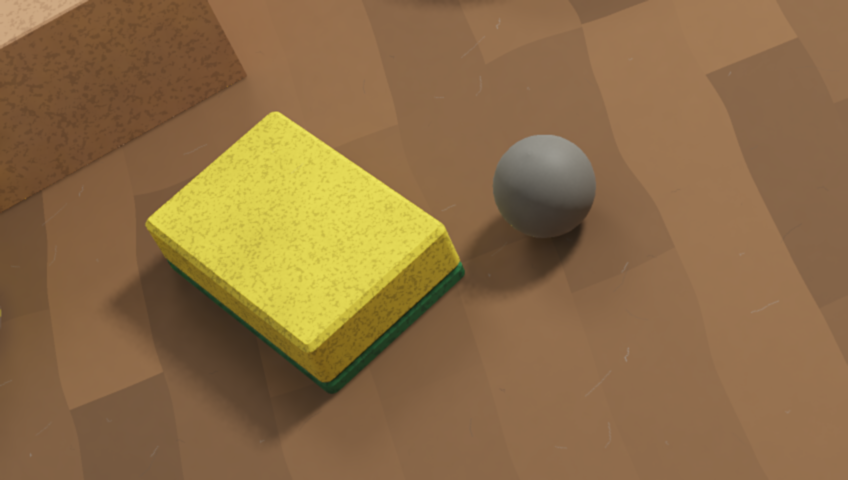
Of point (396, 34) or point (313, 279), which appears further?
point (396, 34)

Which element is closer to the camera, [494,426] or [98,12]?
[494,426]

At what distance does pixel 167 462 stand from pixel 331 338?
75 millimetres

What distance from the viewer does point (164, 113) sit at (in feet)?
2.919

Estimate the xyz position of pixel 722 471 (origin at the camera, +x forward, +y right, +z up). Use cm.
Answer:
(70.9, 9.4, -7.3)

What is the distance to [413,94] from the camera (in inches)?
33.85

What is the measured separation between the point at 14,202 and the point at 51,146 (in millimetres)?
29

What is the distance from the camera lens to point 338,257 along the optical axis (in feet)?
2.557

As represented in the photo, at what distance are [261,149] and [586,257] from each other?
130 millimetres

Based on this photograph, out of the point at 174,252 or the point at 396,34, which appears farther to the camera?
the point at 396,34

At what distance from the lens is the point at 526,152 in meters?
0.772

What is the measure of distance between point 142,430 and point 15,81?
0.493 ft

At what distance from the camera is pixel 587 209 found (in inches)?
30.61

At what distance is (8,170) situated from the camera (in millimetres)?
877

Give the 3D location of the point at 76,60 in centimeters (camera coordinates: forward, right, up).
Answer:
(85.7, -13.2, 6.8)

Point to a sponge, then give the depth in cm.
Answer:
(306, 250), 78.6 cm

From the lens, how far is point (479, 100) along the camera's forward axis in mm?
847

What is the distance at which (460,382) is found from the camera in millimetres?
764
